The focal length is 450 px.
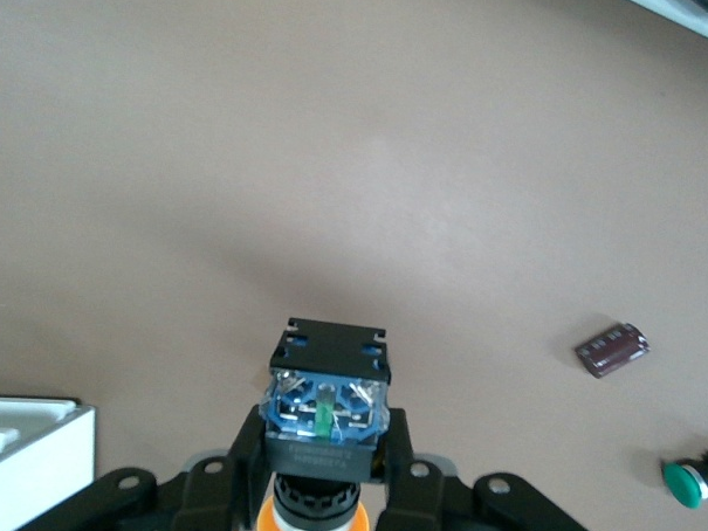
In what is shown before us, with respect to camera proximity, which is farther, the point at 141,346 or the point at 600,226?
the point at 141,346

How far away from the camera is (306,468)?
0.137 m

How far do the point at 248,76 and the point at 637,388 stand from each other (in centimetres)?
46.6

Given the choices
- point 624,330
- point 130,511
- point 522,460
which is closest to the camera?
point 130,511

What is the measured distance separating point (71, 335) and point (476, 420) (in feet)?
1.319

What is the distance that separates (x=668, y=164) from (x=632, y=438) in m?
0.259

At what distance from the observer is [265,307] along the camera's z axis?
432 mm

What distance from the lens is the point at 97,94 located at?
0.425 m

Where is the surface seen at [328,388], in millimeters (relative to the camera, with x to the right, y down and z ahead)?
(-8, 36, 132)

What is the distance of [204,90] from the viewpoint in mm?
420

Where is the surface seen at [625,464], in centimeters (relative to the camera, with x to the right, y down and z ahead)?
(26.1, 19.2, 42.6)

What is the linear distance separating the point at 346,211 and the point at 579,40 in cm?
25.9

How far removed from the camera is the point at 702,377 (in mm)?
416

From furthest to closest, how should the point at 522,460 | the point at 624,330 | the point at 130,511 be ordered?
the point at 522,460 → the point at 624,330 → the point at 130,511

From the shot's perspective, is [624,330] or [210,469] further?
[624,330]

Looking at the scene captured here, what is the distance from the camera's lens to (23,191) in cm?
43.5

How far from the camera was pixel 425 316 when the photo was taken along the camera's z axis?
1.394 feet

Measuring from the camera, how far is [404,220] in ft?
1.376

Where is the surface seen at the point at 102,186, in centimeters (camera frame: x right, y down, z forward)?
(-23.9, -7.5, 43.1)

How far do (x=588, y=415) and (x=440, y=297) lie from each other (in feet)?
0.596

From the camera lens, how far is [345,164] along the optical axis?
1.373ft

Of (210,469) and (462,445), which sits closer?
(210,469)

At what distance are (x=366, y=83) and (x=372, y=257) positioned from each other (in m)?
0.159
